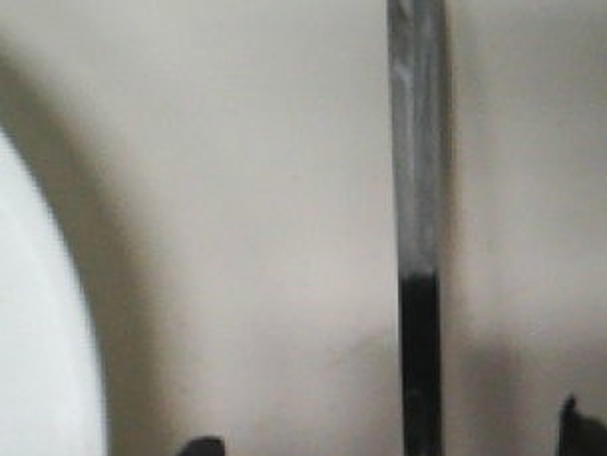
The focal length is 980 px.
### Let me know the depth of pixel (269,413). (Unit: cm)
approximately 16.5 cm

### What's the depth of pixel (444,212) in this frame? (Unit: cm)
approximately 16.3 cm

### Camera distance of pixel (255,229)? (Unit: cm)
approximately 17.0 cm

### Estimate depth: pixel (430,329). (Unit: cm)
approximately 15.9 cm

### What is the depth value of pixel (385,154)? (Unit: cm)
approximately 16.7 cm

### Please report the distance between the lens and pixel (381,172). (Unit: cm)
approximately 16.7 cm

